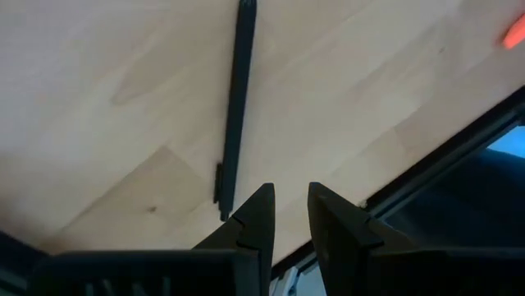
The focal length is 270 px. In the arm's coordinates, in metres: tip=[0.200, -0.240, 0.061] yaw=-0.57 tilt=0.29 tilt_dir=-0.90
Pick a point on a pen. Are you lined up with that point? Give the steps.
Pen: at (235, 107)
Going straight down, the gripper lands at: (249, 133)
Error right in the picture: about -0.009 m
Error up in the picture: about 0.020 m
Picture right, in the arm's axes = (cos(yaw), sin(yaw)) = (cos(-0.57), sin(-0.57)) = (0.842, -0.540)
Picture up, in the arm's axes = (-sin(yaw), cos(yaw)) = (0.540, 0.842)
Move = error right * picture right + error up * picture up = -0.009 * (0.842, -0.540) + 0.020 * (0.540, 0.842) = (0.003, 0.022) m
New position = tip + move = (0.200, -0.240) + (0.003, 0.022) = (0.203, -0.218) m
Length of the move = sqrt(0.003^2 + 0.022^2) = 0.022 m
Lined up (within 0.02 m)? 0.022 >= 0.02, so no
